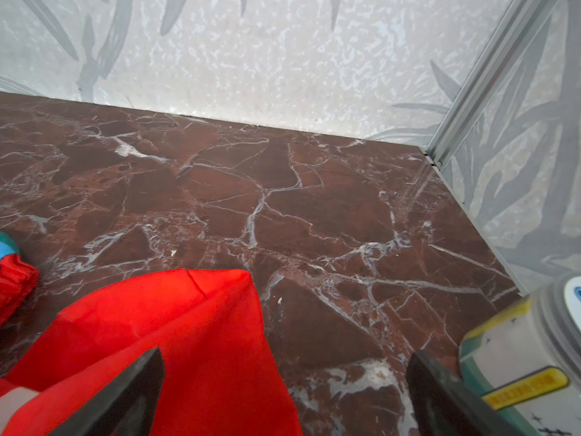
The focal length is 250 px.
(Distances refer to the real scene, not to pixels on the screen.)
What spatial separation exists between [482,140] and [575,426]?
0.377m

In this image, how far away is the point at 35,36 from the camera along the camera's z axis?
0.334 metres

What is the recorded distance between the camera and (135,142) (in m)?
0.313

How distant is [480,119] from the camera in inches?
16.14

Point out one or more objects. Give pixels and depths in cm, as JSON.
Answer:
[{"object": "printed jar", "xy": [568, 360], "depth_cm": 13.3}, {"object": "red hood", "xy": [174, 341], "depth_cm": 13.8}]

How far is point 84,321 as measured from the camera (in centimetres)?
14.9

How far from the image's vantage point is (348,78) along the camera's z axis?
0.396 m

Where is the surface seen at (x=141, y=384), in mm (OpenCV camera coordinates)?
(-48, 50, 78)

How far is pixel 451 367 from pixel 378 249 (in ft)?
0.350

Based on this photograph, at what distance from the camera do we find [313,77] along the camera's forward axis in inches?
15.43

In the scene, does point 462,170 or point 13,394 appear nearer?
point 13,394

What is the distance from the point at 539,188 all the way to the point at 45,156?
586 mm

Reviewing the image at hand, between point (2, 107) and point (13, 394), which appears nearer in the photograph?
point (13, 394)

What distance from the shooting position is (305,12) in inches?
13.33

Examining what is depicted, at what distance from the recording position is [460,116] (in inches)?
16.27

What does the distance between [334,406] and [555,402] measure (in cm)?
11.9

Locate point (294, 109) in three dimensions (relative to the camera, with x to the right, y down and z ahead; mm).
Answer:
(6, -171, 422)

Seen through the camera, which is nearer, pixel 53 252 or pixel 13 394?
pixel 13 394
